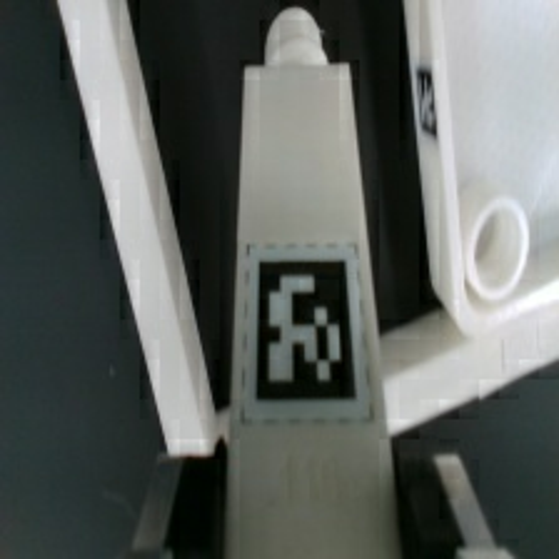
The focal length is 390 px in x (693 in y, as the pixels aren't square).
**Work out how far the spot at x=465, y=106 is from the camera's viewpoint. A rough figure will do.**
22cm

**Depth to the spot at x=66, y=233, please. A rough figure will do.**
22cm

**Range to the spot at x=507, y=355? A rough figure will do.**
22cm

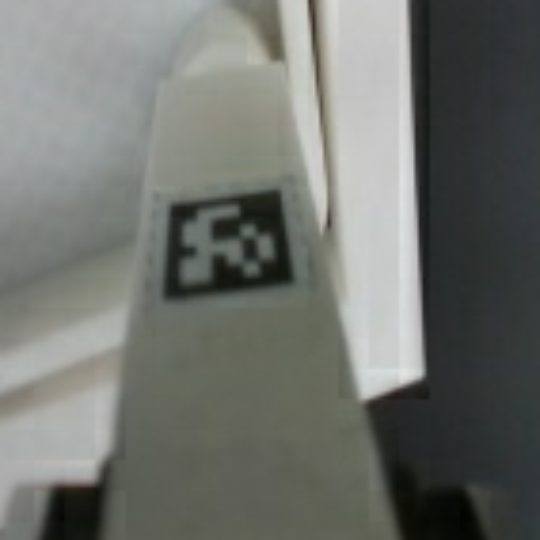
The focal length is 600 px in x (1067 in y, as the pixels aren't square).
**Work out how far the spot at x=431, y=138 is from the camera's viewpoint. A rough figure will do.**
19cm

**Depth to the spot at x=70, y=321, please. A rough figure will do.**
17cm

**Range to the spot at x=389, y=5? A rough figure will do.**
15cm

